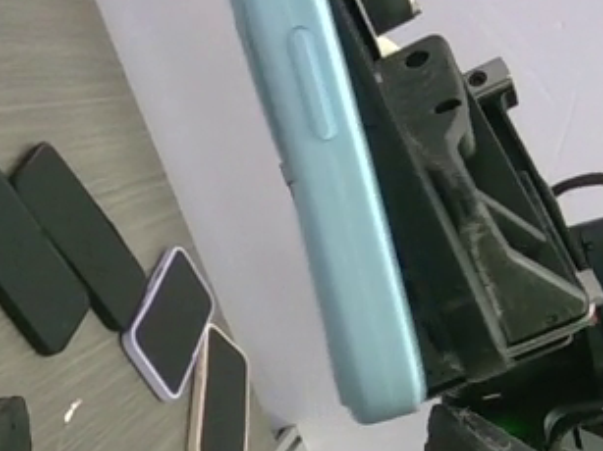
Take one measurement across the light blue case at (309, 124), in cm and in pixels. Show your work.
True size ≈ 1.4 cm
Edges: (274, 134), (357, 111)
Apparent size = √((357 − 274)² + (134 − 111)²) = 86 px
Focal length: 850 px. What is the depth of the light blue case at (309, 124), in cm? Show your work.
Depth = focal length × true size / apparent size = 850 × 1.4 / 86 = 13.8 cm
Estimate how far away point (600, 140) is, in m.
0.73
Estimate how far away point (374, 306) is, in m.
0.14
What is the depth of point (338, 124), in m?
0.14
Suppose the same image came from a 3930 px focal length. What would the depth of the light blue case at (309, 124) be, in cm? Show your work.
Depth = focal length × true size / apparent size = 3930 × 1.4 / 86 = 64.0 cm
